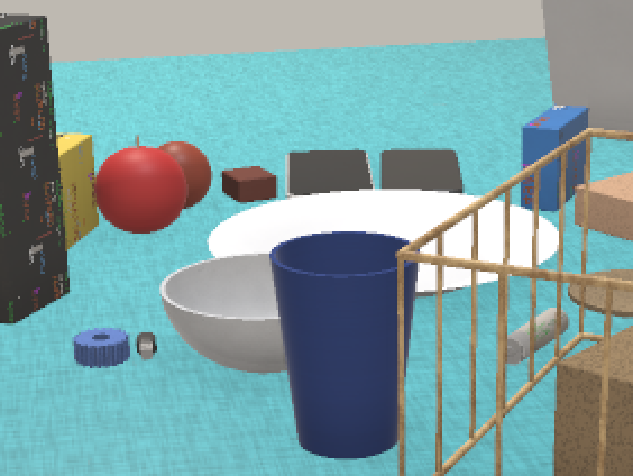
Judge whether the battery near column 544, row 335 lies more than 50 cm away from the camera. Answer: Yes.
I want the one farther from the camera, the phone near column 326, row 171 or the point at column 295, row 252. Answer: The phone near column 326, row 171.
Which sits closer to the camera, the point at column 546, row 115 or the point at column 411, row 299, in this frame? Answer: The point at column 411, row 299.
